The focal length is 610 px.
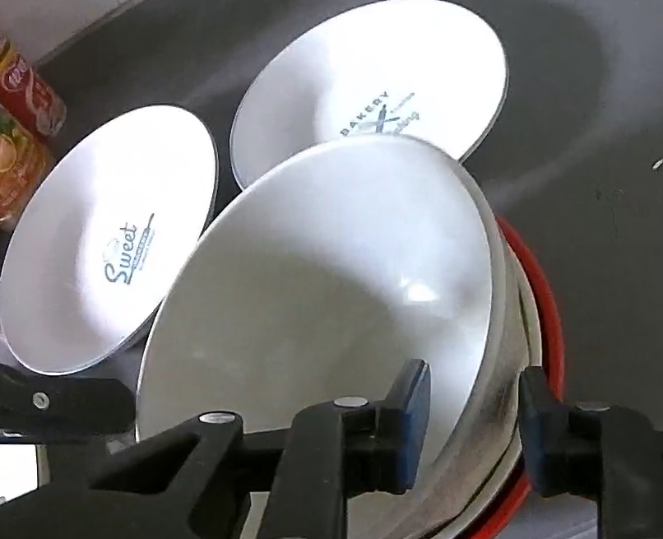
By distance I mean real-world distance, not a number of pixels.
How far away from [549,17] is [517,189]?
0.475ft

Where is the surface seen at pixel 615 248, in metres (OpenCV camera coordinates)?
(0.138, -0.009, 0.276)

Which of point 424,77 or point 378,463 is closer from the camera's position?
point 378,463

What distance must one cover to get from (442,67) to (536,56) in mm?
61

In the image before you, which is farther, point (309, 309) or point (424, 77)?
point (424, 77)

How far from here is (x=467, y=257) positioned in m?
0.18

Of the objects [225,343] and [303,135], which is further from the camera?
[303,135]

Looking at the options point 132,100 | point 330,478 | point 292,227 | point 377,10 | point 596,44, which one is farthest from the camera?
point 132,100

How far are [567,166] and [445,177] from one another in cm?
17.2

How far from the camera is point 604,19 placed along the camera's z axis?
0.35 meters

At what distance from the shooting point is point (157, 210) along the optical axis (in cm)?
42.3

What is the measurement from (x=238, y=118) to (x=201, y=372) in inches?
8.52

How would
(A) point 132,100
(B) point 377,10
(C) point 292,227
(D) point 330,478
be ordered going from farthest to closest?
(A) point 132,100
(B) point 377,10
(C) point 292,227
(D) point 330,478

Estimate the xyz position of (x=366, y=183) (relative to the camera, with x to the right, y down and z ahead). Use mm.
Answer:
(11, -29, 202)

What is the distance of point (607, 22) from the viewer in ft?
1.14

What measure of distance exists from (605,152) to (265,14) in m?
0.33

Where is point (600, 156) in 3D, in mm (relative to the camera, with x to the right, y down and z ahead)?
(144, -61, 303)

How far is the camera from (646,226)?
274 mm

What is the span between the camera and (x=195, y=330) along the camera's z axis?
221mm

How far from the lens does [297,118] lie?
398 mm

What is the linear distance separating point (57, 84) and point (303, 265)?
0.49m

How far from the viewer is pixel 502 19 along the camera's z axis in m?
0.39

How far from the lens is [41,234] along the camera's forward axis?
0.45 meters
